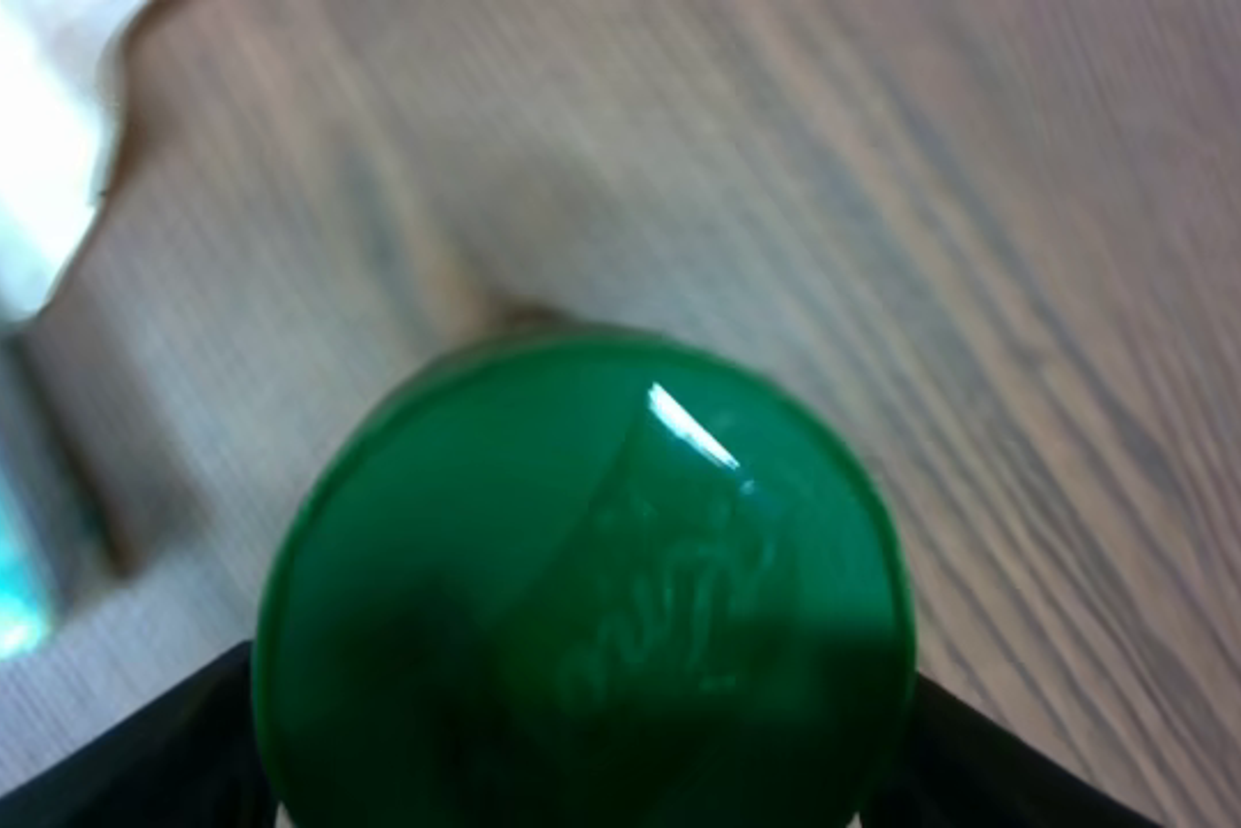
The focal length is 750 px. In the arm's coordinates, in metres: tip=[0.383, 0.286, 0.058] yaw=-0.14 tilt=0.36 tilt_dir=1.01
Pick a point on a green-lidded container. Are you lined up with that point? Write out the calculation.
Green-lidded container: at (584, 635)
Where the gripper would land: (580, 684)
Error right in the image ≈ -0.003 m
Error up in the image ≈ 0.015 m
Image right, in the arm's axes = (cos(yaw), sin(yaw)) = (cos(-0.14), sin(-0.14)) = (0.990, -0.140)
Image up, in the arm's axes = (-sin(yaw), cos(yaw)) = (0.140, 0.990)
Move = error right × image right + error up × image up = -0.003 × (0.990, -0.140) + 0.015 × (0.140, 0.990) = (-0.001, 0.015) m
New position = tip + move = (0.383, 0.286) + (-0.001, 0.015) = (0.382, 0.301) m
Length of the move = √((-0.001)² + 0.015²) = 0.015 m
Lined up (within 0.02 m)? 0.015 < 0.02, so yes
